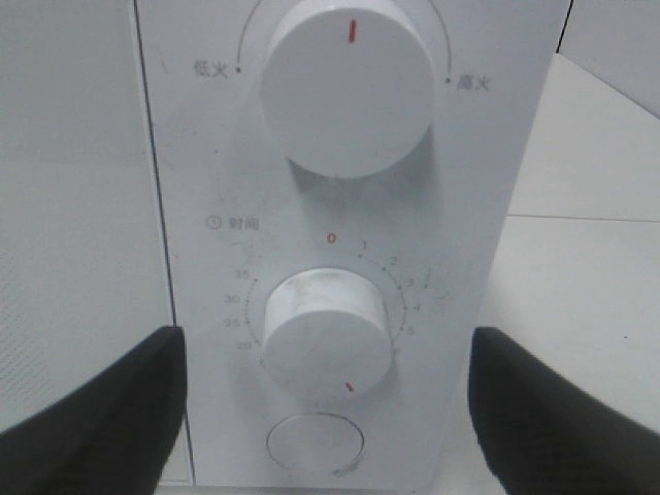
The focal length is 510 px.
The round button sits 19.0 centimeters from the camera.
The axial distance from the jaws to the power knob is 0.7 centimeters.
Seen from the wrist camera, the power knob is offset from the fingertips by 0.4 centimeters to the right.
